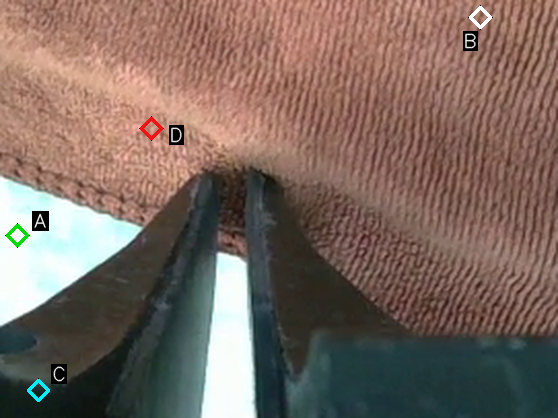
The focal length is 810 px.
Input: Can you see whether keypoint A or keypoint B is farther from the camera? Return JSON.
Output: {"estimate": "keypoint A"}
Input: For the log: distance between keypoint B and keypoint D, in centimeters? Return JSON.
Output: {"estimate_cm": 6.4}
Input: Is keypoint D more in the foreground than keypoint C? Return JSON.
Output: {"estimate": false}
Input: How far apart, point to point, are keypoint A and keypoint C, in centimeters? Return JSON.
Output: {"estimate_cm": 14.2}
